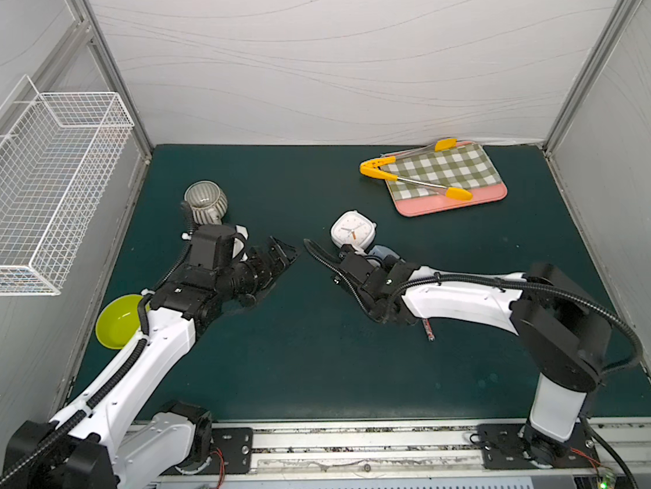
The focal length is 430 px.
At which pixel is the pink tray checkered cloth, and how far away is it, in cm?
(428, 180), 115.8 cm
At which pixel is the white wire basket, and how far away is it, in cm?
(18, 212), 69.6 cm
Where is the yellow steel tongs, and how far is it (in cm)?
(372, 167), 115.7 cm
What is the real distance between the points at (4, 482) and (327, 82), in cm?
98.3
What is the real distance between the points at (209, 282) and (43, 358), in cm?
45.1
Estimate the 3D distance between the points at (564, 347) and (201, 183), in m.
0.839
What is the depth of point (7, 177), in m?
0.694
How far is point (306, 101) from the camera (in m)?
1.164
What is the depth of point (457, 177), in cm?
116.9
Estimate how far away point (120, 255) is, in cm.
101.6
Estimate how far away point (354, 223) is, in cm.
102.6
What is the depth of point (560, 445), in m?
0.636
